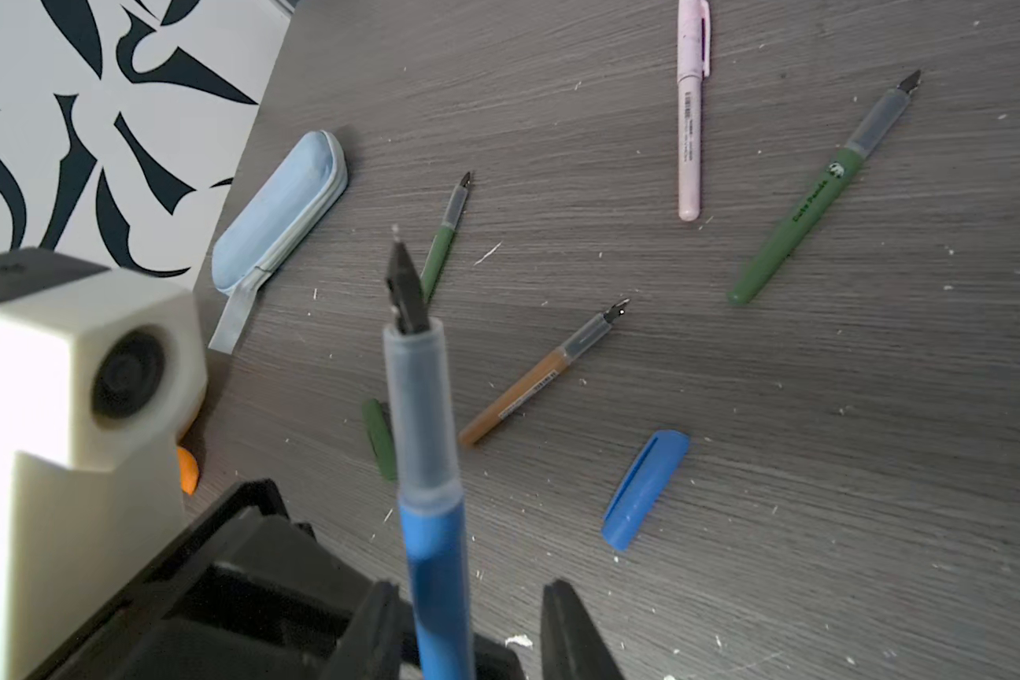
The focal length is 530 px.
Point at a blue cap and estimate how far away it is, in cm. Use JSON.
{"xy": [656, 463], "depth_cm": 24.7}
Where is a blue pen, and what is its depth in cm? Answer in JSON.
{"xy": [430, 493], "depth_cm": 8.6}
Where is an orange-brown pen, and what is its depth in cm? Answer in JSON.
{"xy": [598, 326], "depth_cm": 29.0}
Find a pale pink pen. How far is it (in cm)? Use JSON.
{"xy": [692, 44], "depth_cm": 30.6}
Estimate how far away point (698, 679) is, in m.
0.220
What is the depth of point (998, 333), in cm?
19.7
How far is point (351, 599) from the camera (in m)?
0.132
